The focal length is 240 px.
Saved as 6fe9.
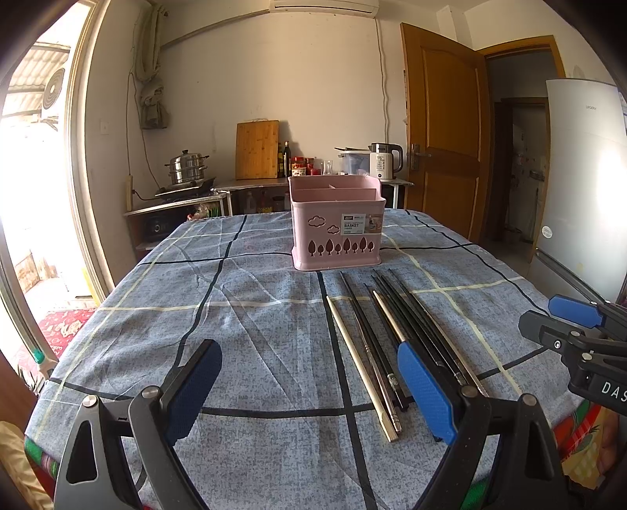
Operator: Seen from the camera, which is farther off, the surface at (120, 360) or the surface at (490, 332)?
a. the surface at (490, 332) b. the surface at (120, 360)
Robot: a
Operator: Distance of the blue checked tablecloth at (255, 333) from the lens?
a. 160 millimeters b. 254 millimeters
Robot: b
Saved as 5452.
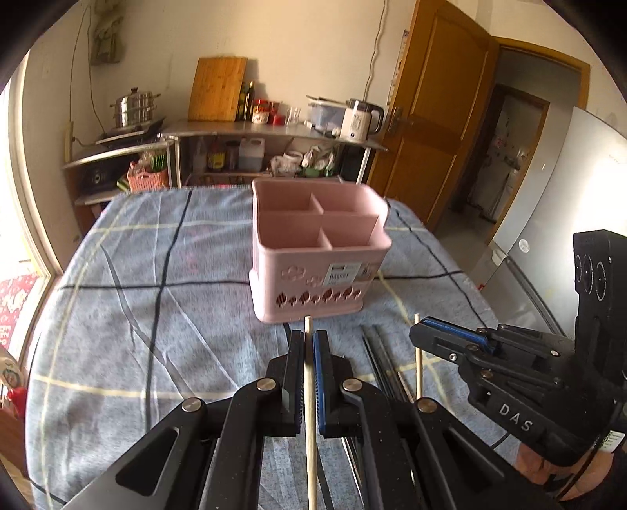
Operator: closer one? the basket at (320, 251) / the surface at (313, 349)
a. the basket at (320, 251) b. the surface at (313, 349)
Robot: b
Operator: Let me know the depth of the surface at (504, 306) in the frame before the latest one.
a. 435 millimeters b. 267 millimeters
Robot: b
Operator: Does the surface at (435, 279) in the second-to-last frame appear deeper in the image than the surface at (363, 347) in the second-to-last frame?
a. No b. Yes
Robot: b
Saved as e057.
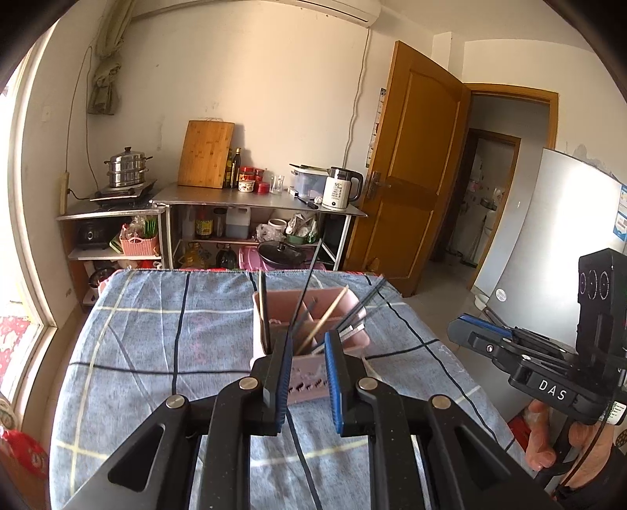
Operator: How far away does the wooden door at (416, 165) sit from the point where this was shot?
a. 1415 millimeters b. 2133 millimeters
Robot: a
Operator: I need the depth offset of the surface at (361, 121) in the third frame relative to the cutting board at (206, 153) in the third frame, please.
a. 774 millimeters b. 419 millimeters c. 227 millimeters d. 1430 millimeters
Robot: c
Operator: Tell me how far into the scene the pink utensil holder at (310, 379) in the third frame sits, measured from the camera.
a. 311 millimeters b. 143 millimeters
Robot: a
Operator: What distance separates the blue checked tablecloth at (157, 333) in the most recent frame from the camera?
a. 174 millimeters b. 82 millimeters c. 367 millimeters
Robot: c
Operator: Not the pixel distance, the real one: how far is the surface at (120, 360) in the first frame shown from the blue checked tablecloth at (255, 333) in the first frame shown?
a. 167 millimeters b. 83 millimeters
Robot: a
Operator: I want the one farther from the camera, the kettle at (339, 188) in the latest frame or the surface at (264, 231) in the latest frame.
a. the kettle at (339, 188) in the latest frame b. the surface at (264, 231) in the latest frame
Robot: b
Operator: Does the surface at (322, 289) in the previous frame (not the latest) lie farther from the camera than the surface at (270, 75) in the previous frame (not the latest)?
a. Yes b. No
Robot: b
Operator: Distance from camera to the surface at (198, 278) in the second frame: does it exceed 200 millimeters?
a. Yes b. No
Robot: a
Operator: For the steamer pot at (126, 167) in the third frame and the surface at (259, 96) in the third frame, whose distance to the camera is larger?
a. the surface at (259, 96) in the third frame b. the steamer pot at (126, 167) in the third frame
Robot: a
